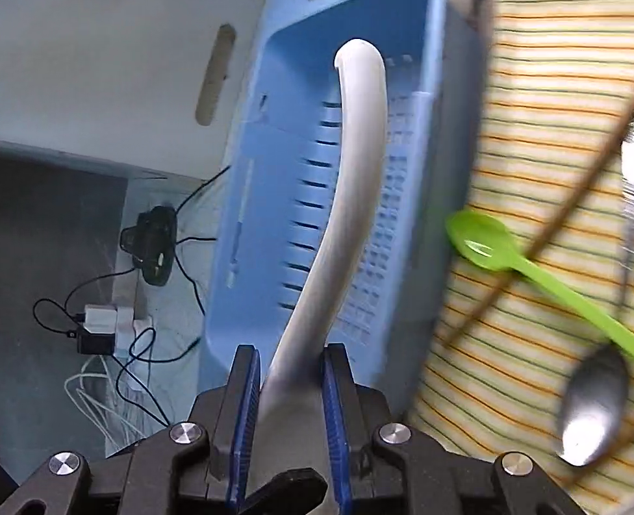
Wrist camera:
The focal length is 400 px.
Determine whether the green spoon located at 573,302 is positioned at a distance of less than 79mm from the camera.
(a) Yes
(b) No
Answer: b
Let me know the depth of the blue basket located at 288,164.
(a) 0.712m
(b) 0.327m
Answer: b
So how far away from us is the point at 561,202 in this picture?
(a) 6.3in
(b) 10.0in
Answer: a
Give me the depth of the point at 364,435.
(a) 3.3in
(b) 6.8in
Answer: a
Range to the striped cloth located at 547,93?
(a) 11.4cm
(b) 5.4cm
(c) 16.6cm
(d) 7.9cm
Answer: c
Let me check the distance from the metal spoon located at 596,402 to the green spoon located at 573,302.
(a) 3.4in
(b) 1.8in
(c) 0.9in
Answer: b
